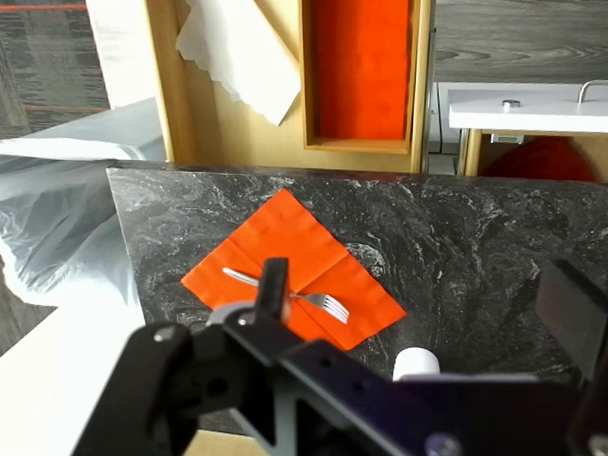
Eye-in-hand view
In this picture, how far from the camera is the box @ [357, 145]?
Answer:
67.9 centimetres
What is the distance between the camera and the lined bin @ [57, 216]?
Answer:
112.8 centimetres
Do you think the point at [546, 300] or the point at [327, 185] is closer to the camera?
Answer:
the point at [546, 300]
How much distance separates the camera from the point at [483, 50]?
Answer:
135.3 centimetres
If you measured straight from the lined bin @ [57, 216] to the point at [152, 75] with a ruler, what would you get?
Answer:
61.3 centimetres
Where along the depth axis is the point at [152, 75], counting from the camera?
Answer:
67.3 centimetres
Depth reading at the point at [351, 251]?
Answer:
63.5 centimetres
